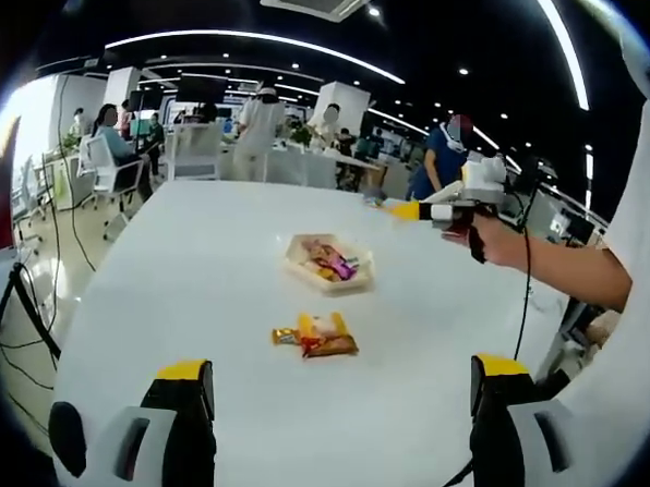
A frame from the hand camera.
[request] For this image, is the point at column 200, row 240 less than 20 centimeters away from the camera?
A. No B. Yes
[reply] A. No
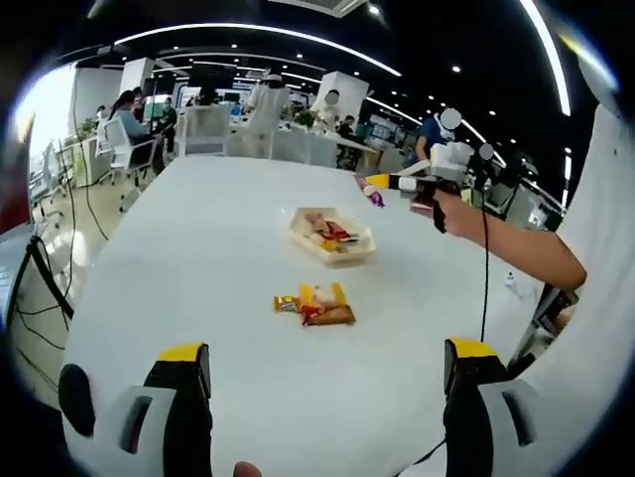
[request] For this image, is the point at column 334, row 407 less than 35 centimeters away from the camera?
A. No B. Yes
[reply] B. Yes
